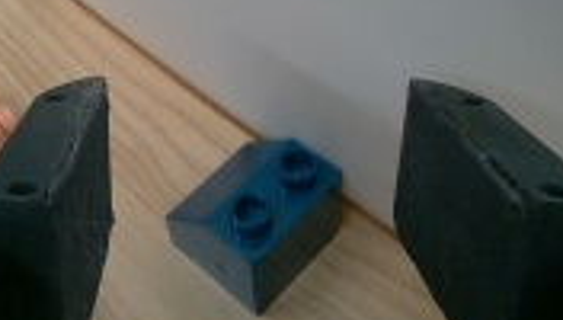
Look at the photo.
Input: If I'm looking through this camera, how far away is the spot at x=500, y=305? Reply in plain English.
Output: The camera is 8.2 centimeters from the spot at x=500, y=305.
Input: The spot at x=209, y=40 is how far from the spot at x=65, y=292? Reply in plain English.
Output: roughly 11.1 centimeters
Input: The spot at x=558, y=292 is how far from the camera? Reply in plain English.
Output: I'd estimate 8.0 centimeters.
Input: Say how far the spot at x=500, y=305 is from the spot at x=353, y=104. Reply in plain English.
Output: Looks like 7.3 centimeters.
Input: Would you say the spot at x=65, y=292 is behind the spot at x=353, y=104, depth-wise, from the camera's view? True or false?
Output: False
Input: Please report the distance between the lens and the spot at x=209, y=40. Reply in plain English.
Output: It's roughly 17.8 centimeters from the lens.
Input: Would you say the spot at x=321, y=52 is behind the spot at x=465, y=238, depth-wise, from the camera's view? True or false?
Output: True
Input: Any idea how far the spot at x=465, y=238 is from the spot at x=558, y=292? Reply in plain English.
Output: About 1.3 centimeters, straight-line.
